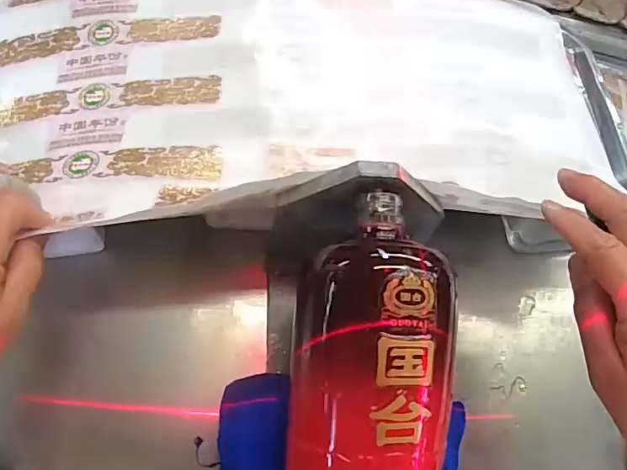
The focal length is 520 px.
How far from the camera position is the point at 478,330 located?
379mm

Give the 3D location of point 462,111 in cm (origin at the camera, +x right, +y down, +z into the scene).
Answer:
(11.4, -9.3, 37.3)

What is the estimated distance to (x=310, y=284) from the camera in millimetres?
253

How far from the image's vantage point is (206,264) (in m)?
0.407

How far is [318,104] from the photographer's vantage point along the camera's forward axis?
359 mm

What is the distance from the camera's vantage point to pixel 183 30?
38.4cm

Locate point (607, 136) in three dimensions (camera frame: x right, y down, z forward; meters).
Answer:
(0.268, -0.093, 0.406)

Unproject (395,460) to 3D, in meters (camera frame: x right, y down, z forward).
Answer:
(0.042, 0.100, 0.220)

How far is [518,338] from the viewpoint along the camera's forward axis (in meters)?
0.381

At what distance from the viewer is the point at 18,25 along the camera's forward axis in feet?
1.223

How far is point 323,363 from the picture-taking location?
24.3cm

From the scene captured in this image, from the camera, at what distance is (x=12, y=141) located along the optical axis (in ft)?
1.100
